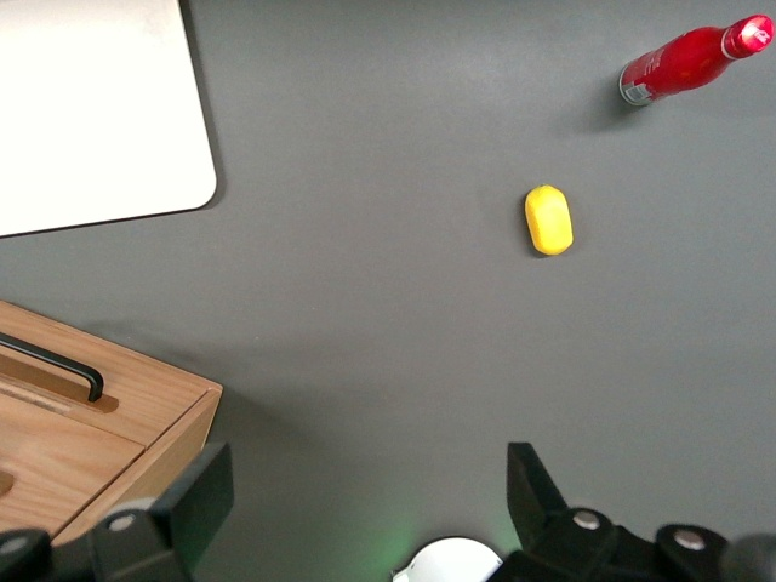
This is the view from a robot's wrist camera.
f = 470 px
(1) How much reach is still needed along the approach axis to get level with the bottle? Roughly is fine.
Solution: 279 mm
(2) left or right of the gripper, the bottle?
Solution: right
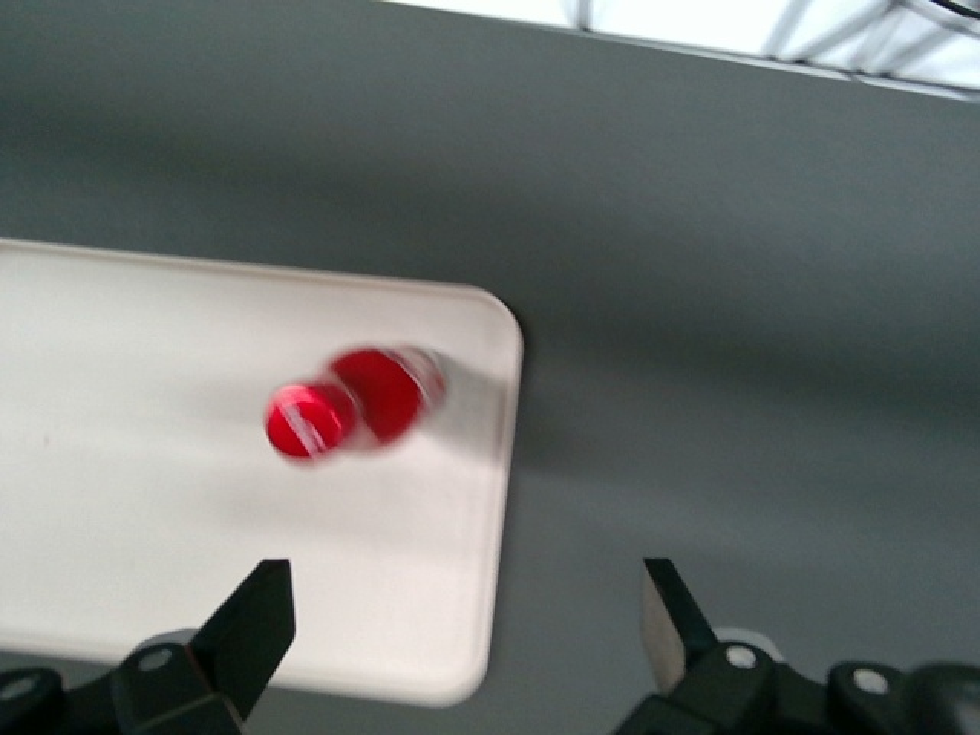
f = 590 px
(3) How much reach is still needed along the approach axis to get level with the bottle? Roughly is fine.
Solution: 96 mm
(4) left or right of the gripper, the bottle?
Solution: left
